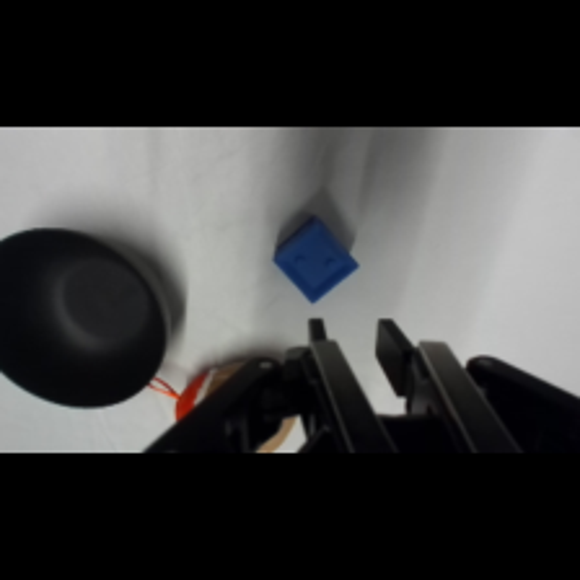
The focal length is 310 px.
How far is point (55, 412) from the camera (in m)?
0.38
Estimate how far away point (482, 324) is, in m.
0.35
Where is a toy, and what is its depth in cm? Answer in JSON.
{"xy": [312, 257], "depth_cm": 27.5}
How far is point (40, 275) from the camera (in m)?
0.32
